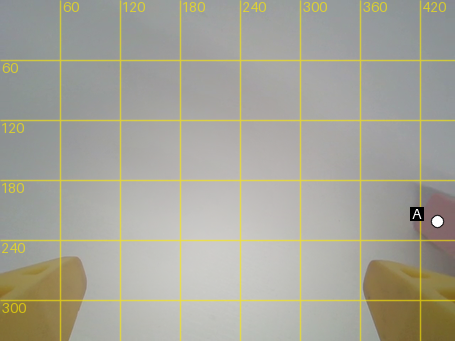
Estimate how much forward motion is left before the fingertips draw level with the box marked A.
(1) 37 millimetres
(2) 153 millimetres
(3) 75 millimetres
2
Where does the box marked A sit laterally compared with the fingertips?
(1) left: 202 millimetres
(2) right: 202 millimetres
2
